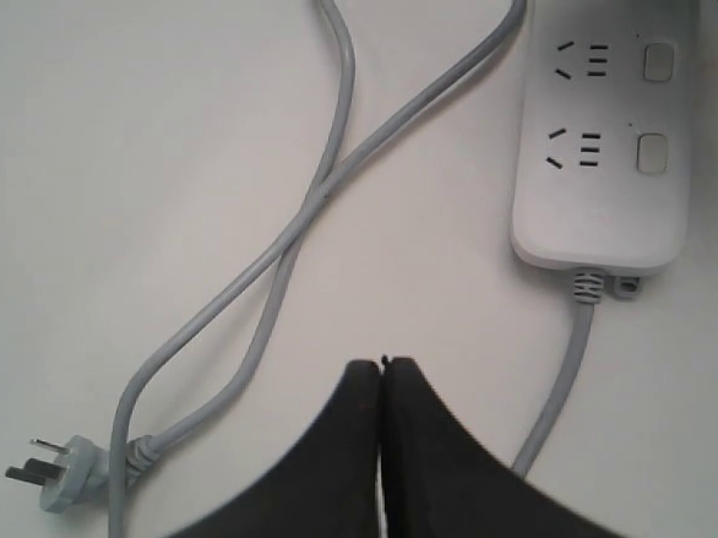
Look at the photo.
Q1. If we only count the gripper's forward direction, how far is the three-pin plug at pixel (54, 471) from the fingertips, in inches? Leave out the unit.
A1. 5.4

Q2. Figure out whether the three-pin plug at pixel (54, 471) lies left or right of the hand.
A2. left

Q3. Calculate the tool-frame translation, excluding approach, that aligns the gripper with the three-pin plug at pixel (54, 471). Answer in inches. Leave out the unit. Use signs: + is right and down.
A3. [-6.1, 4.8]

